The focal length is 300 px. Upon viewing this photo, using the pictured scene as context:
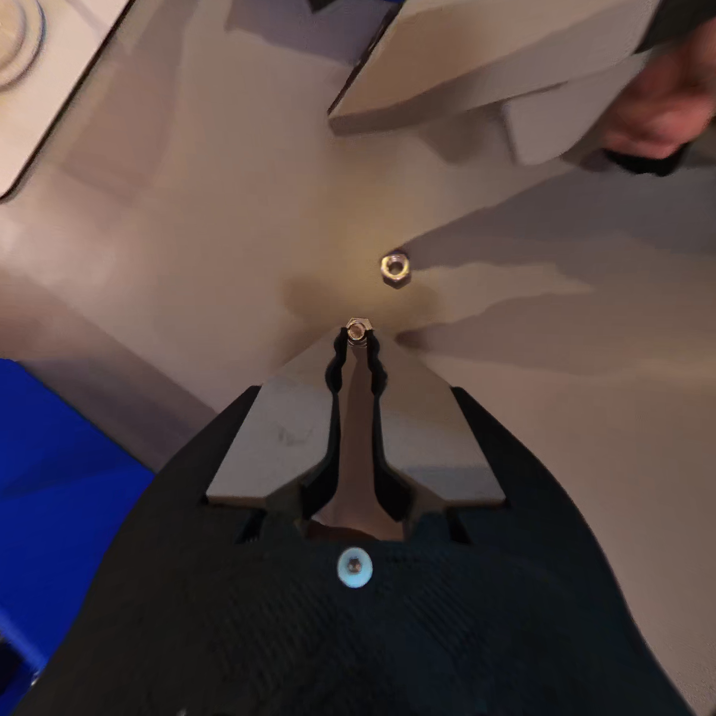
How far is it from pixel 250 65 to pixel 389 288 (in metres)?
0.18

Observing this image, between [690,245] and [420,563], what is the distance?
0.22m

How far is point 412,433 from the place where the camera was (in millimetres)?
79

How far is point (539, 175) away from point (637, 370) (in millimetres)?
120

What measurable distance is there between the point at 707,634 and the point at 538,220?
228 mm

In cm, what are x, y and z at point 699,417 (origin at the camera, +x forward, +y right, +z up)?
(15.4, 17.4, -3.1)

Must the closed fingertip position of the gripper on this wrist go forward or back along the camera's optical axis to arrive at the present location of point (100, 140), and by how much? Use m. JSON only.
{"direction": "forward", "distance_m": 0.071}

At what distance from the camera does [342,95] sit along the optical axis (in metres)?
0.08

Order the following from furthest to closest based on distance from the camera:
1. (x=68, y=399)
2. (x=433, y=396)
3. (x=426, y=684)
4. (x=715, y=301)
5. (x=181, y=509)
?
(x=68, y=399) → (x=715, y=301) → (x=433, y=396) → (x=181, y=509) → (x=426, y=684)

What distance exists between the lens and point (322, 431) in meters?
0.08

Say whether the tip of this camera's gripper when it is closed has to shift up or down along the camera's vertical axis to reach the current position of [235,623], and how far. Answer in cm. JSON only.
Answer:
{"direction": "down", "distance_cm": 5.3}

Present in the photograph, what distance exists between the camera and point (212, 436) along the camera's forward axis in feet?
0.26

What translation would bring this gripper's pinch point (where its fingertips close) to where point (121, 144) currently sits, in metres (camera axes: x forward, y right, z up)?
(0.068, -0.173, 0.142)

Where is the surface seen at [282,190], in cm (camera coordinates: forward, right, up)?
(19.8, -5.0, 11.1)

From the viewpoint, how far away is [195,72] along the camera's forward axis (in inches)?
8.37

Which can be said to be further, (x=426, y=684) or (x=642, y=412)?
(x=642, y=412)

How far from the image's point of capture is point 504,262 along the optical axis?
0.569 feet

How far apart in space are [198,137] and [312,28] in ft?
0.34

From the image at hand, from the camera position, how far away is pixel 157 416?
20.5 centimetres

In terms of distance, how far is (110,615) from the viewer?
47 mm

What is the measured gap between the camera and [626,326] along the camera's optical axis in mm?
161

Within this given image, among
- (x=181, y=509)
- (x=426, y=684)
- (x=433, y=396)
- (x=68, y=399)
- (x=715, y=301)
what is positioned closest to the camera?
(x=426, y=684)

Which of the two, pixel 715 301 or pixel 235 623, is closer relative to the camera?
pixel 235 623

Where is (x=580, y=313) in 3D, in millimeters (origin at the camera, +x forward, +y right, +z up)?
(165, 122, 25)

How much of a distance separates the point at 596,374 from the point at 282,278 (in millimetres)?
191

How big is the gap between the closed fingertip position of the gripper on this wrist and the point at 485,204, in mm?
109

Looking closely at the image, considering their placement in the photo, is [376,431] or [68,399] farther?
[68,399]
